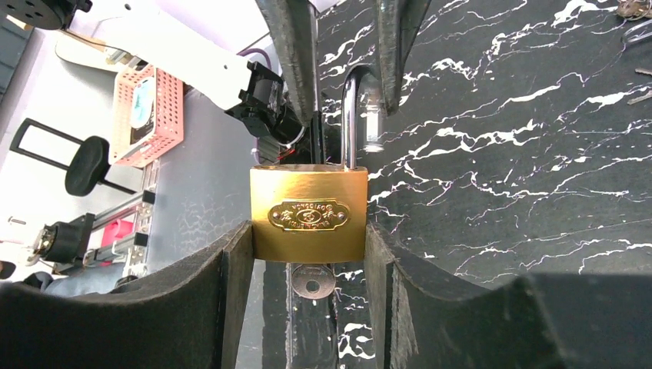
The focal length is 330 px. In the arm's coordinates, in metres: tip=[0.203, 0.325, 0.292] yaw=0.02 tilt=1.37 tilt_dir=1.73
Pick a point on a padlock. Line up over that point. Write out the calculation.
Padlock: pixel (308, 196)
Where the gripper would land: (309, 227)
Error right in the picture: about 0.013 m
Error up in the picture: about 0.006 m
Picture right, in the arm's axes = (cos(yaw), sin(yaw)) = (cos(0.02), sin(0.02)) = (1.000, 0.020)
Picture up, in the arm's axes = (-sin(yaw), cos(yaw)) = (-0.020, 1.000)
Move = error right * picture right + error up * picture up = 0.013 * (1.000, 0.020) + 0.006 * (-0.020, 1.000) = (0.013, 0.006) m
New position = tip + move = (0.203, 0.325) + (0.013, 0.006) = (0.216, 0.331) m
Distance to move = sqrt(0.013^2 + 0.006^2) = 0.014 m
Lined up to begin with (within 0.02 m)? 0.014 < 0.02, so yes
